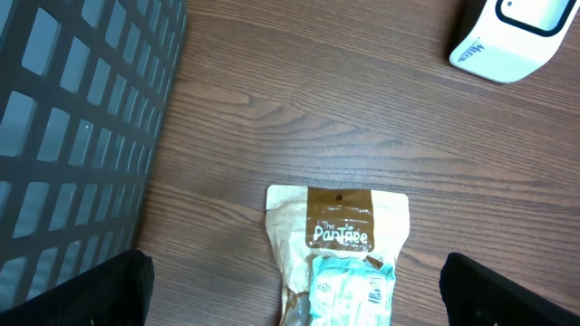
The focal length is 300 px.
> How far does the barcode sit to either side of the jaws? Tell me briefly.
It's 7.9 centimetres right.
> If I wanted my jaws lined up with the snack pouch @ column 337, row 229, how far would I slide sideways? Tell me briefly.
4.7 centimetres right, roughly.
> In the end effector frame, what up/down move lines me up with the barcode? Tell me briefly.
I'd say 14.4 centimetres down.
> Distance from the jaw tips to the snack pouch @ column 337, row 229 along the approach axis? Tell me briefly.
About 16.6 centimetres along the axis.
